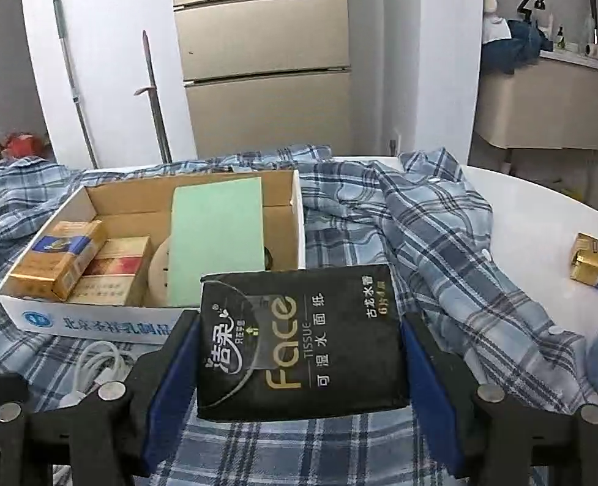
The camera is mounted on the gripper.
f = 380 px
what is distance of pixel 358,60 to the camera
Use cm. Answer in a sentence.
Pixel 358,60 lies at roughly 150.8 centimeters from the camera.
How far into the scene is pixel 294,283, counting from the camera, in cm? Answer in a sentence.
The estimated depth of pixel 294,283 from the camera is 11.8 centimeters.
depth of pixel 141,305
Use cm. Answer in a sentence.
The depth at pixel 141,305 is 27.1 centimeters.
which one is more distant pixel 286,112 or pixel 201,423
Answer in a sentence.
Of pixel 286,112 and pixel 201,423, the camera is farther from pixel 286,112.
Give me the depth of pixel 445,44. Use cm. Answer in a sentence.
The distance between the lens and pixel 445,44 is 107.8 centimeters.
